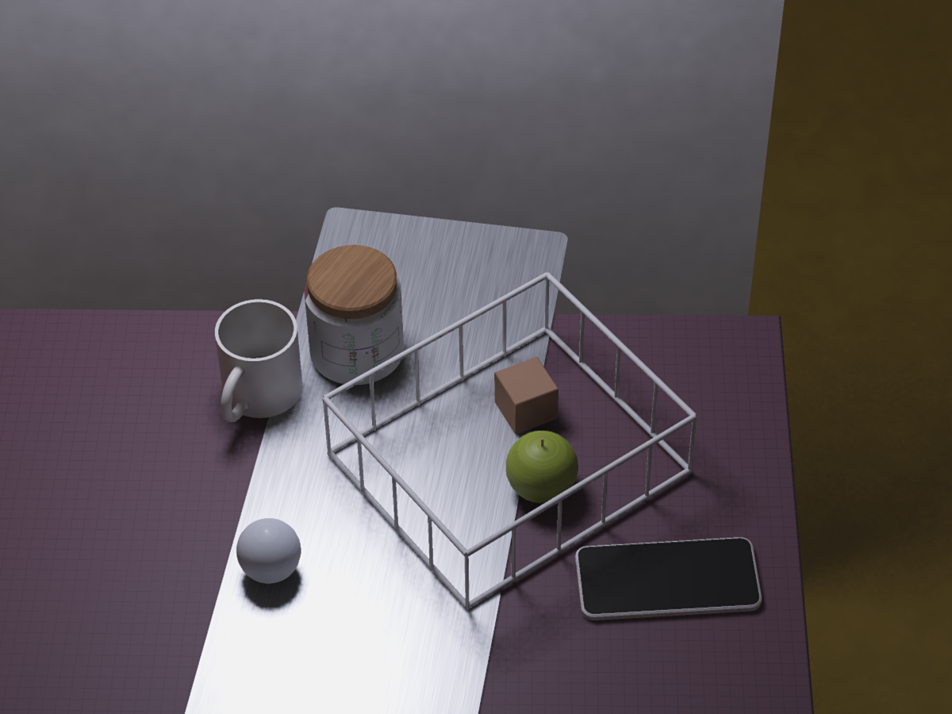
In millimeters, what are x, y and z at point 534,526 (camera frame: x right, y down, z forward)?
(52, 151, 2153)

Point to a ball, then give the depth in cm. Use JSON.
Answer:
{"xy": [268, 550], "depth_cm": 207.2}

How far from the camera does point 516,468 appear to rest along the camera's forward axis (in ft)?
7.00

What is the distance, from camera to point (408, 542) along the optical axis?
2.13m

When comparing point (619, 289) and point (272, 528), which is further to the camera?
point (619, 289)

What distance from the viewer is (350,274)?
7.235 ft

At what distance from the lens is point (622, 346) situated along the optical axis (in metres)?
2.18

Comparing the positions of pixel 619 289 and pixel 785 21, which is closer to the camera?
pixel 619 289

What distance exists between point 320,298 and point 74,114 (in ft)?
1.64

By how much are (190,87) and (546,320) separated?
1.621ft

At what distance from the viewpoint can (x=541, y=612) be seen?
209.2 centimetres

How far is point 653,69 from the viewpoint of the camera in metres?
2.48

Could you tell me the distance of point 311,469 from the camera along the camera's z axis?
7.199 ft

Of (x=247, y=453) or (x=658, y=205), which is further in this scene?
(x=658, y=205)

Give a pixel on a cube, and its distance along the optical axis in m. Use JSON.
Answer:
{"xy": [526, 395], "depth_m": 2.192}

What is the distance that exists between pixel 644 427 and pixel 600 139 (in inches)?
17.77

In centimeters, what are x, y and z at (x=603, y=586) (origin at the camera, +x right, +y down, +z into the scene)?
(11.1, 20.0, 209.9)

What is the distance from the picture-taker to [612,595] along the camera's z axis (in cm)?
209.3

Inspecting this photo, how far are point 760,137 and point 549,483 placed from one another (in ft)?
1.95
